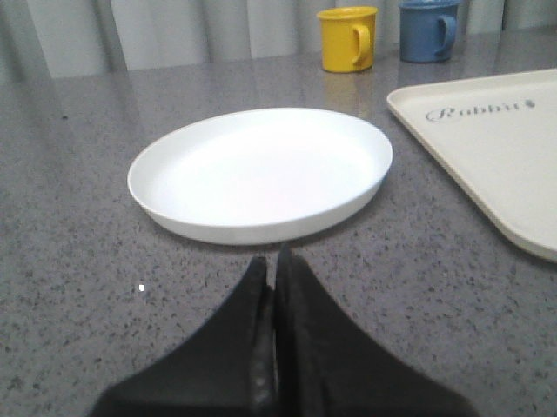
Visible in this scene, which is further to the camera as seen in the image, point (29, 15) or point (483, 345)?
point (29, 15)

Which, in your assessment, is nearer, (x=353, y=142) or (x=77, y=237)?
(x=77, y=237)

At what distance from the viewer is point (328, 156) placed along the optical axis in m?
0.338

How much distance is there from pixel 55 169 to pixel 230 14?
410 mm

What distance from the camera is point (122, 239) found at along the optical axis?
26.4 centimetres

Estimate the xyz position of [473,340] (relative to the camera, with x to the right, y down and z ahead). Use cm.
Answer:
(7.8, 6.1, 17.4)

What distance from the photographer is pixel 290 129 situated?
0.383m

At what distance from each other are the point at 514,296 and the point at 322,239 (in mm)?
97

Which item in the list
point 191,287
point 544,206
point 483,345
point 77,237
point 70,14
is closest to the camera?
point 483,345

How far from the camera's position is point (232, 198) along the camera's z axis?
11.56 inches

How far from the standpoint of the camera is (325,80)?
21.20 inches

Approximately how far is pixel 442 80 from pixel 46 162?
0.420 m

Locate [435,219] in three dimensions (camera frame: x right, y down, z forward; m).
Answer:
(0.091, 0.018, 0.250)

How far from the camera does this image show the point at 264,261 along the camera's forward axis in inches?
4.67

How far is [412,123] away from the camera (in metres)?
0.352

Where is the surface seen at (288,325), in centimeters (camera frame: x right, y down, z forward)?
(0.2, 2.9, 9.0)

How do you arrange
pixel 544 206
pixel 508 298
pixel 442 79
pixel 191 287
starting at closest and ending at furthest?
pixel 508 298, pixel 191 287, pixel 544 206, pixel 442 79

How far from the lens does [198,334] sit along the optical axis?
78 mm

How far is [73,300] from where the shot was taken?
0.717ft

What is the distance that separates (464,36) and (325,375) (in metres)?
0.740

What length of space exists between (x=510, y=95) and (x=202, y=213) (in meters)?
0.319

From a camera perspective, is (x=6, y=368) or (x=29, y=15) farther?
(x=29, y=15)

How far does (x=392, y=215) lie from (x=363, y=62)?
342 mm
